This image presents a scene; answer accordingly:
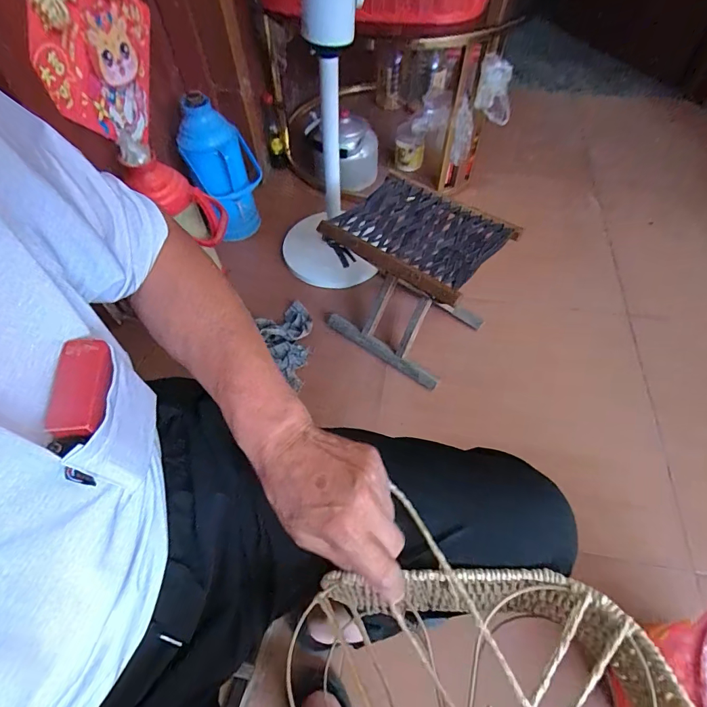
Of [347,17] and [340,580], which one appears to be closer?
[340,580]

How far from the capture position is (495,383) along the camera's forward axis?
0.978 m

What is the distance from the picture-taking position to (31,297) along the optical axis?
0.220 metres

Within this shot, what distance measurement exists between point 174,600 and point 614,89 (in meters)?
2.204

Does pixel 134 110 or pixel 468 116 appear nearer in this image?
pixel 134 110

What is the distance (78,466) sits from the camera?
0.746 feet

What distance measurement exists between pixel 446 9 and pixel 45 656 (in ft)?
4.051

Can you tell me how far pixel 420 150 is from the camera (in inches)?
50.30

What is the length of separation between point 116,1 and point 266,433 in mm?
960

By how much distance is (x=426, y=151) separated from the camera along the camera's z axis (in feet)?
4.132

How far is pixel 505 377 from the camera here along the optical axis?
993mm

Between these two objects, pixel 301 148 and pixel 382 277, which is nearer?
pixel 382 277

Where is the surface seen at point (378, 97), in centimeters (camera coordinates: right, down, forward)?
(9.1, -94.4, 150.4)

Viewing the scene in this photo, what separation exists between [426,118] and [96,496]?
4.031ft

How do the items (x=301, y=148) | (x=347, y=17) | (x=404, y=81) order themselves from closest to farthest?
(x=347, y=17) < (x=301, y=148) < (x=404, y=81)

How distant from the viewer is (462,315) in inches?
40.09

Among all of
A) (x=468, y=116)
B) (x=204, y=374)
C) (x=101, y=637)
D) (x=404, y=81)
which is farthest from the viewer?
(x=404, y=81)

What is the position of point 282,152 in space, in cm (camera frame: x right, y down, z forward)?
(-22.8, -65.0, 131.8)

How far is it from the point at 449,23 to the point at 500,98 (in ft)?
0.769

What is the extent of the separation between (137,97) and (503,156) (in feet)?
3.398

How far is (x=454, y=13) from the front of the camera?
35.86 inches

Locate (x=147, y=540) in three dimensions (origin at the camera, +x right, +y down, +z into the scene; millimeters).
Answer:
(-157, 143, 312)

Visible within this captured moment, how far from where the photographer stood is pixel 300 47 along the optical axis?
3.590 feet
